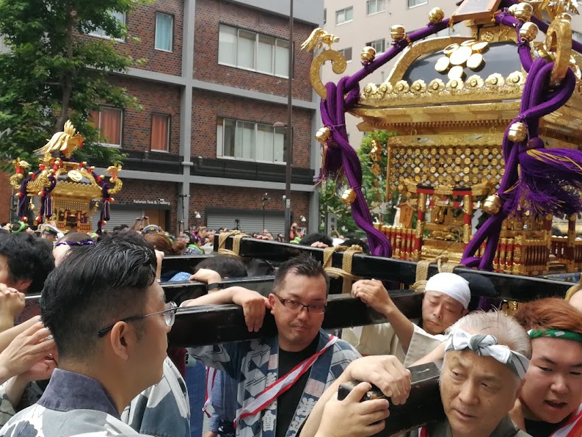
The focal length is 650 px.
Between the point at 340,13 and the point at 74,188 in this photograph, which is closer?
the point at 74,188

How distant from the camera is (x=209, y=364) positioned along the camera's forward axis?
9.09ft

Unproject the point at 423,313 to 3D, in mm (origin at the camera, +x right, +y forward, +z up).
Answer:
(622, 3058, -447)

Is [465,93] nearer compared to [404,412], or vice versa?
[404,412]

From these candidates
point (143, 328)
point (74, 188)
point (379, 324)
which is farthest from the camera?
point (74, 188)

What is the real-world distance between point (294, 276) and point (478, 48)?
2.32m

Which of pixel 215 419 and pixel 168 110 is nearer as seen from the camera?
pixel 215 419

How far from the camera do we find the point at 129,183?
2075cm

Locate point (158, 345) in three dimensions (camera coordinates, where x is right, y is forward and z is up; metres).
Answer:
(-0.32, 1.58, -0.31)

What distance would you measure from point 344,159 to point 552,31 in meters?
1.52

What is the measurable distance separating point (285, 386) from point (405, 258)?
188 centimetres

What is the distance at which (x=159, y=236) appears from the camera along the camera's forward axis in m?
5.03

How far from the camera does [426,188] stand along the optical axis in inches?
164

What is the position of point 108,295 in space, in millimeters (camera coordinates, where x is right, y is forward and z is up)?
(-425, 1516, -178)

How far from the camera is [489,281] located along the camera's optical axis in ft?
9.76

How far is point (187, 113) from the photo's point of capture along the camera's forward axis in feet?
71.2

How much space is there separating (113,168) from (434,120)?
563cm

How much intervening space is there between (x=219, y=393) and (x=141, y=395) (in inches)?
27.3

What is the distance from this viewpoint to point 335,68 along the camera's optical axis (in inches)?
183

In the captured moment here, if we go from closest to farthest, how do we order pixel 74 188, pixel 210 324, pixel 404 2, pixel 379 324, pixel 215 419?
pixel 210 324, pixel 215 419, pixel 379 324, pixel 74 188, pixel 404 2

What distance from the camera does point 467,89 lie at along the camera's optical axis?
3747 millimetres

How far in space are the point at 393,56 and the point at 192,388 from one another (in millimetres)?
2682

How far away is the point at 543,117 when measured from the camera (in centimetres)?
361
